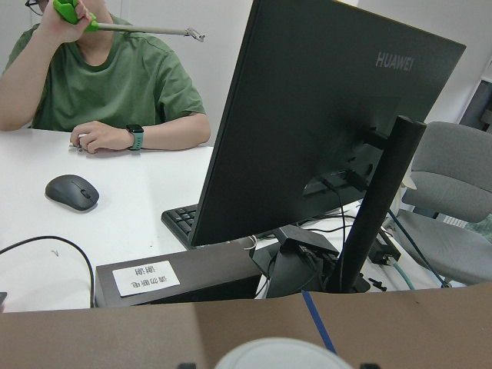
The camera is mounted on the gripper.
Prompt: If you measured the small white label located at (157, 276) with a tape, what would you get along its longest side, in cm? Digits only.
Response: 7.7

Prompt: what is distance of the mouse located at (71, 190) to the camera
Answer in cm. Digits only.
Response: 68.4

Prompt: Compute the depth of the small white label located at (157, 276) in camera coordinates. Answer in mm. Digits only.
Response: 489

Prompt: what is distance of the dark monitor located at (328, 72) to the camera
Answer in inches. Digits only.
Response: 16.4

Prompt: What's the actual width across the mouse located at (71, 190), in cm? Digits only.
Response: 6.3

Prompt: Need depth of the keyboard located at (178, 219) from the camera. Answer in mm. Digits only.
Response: 699

